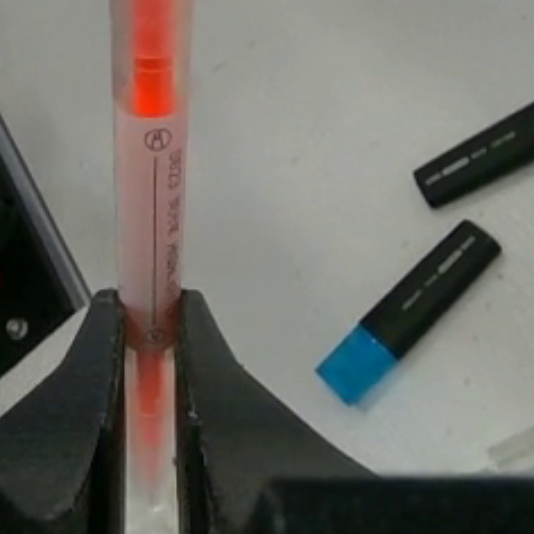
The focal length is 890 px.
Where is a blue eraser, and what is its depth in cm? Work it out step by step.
Position in the image: (358, 360)
Endpoints: (333, 388), (379, 342)
Span in the image = √((379 − 333)² + (388 − 342)²) = 65 px
Real span ≈ 3.1 cm
Distance from the camera = focal length × real span ÷ span in the image = 890 × 3.1 ÷ 65 = 42.4 cm
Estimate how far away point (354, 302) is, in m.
0.452
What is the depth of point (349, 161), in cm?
48.9
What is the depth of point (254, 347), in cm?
47.1
